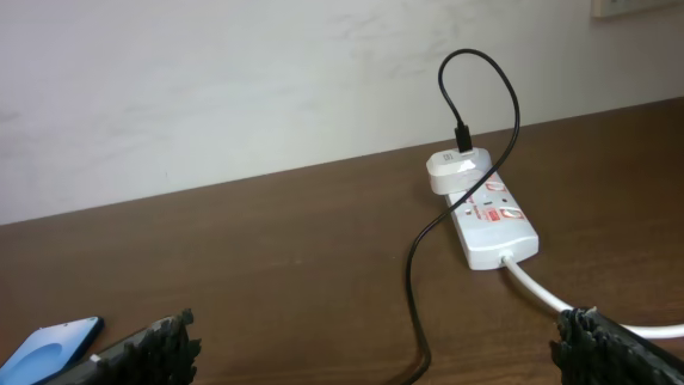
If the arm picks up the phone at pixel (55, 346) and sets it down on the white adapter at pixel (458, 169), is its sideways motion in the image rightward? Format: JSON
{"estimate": "yes"}
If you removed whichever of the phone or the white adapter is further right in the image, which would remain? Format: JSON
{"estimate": "the phone"}
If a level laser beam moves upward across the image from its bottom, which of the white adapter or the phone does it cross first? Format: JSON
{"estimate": "the phone"}
